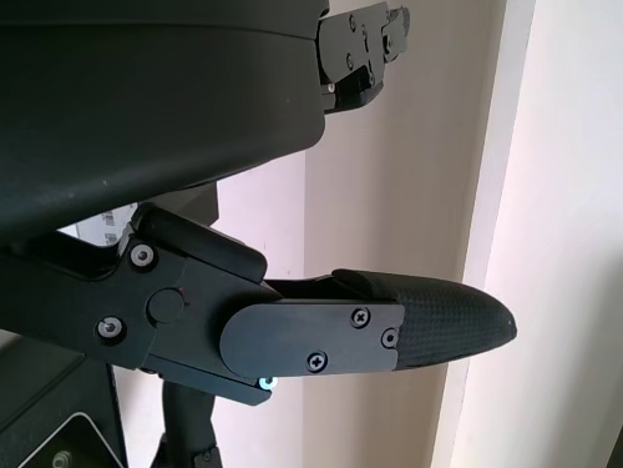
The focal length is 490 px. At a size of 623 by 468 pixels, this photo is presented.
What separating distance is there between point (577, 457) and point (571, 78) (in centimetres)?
39.1

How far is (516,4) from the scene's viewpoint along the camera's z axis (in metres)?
0.325

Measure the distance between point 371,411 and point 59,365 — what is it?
45.6cm

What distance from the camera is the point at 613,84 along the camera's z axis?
0.375 m

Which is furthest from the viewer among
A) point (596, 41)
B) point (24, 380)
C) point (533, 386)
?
point (533, 386)

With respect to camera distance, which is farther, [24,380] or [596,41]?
[596,41]

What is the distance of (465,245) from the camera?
0.409m

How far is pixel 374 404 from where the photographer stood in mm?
552

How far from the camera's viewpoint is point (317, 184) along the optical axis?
0.468 m

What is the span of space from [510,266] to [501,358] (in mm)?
104

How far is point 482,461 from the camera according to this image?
1.812 ft

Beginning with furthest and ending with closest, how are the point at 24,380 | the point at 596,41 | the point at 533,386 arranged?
1. the point at 533,386
2. the point at 596,41
3. the point at 24,380

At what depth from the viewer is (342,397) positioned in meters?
0.560

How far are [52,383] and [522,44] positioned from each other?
33.5cm

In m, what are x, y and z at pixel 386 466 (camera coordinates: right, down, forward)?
(0.090, 0.278, 0.584)

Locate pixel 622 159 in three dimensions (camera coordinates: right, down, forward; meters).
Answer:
(0.242, -0.058, 0.395)

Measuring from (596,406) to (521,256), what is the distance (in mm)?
185

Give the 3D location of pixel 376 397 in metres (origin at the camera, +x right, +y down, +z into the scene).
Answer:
(0.072, 0.182, 0.546)

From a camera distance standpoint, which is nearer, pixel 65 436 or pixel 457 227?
pixel 65 436

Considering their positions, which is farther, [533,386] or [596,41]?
[533,386]

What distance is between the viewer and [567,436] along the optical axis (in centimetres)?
51.6

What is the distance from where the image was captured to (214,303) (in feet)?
0.267

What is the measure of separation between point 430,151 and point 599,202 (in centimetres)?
14.2
